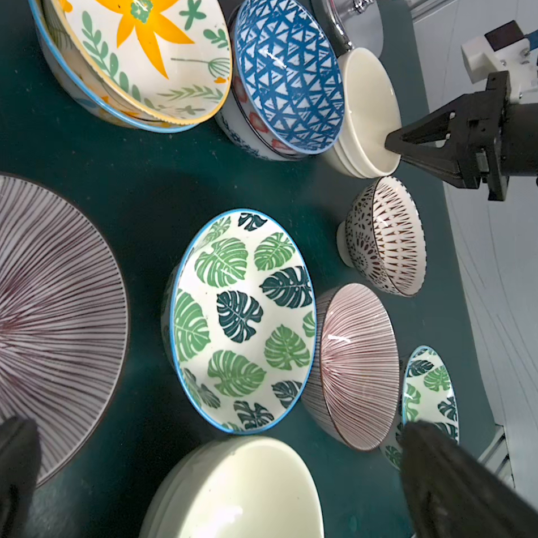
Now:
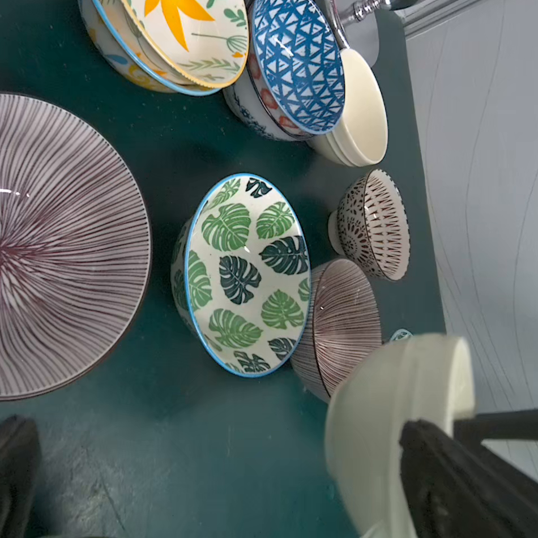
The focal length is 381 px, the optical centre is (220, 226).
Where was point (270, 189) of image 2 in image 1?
[266, 221]
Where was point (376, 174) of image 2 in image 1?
[385, 180]
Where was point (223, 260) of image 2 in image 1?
[220, 297]
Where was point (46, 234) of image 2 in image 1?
[17, 303]
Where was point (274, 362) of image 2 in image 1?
[278, 411]
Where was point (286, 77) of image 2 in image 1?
[280, 89]
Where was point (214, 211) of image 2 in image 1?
[207, 248]
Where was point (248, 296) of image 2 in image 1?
[250, 332]
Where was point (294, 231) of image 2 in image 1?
[295, 262]
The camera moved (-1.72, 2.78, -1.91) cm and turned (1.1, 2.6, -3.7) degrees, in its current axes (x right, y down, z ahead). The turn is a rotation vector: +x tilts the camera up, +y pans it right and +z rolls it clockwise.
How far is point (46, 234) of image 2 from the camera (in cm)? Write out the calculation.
In image 1: (17, 303)
Lens distortion: small
Without the rotation = (17, 303) rotated by (-1.1, -2.6, 3.7) degrees = (-12, 299)
Disparity in y = 299 − 234 = 65 px
Pixels from centre = 299 − 226 = 73 px
Depth = (focal length × move down − pixels from centre × move ahead) / disparity = (381 × 2.78 − 73 × (-1.91)) / 65 = (1059.18 − (-139.43)) / 65 = 1198.61 / 65 = 18.4 cm
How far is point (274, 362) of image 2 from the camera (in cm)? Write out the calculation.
In image 1: (278, 411)
Lens distortion: small, but non-square pixels can throw off triangulation
Depth ≈ 24.6 cm
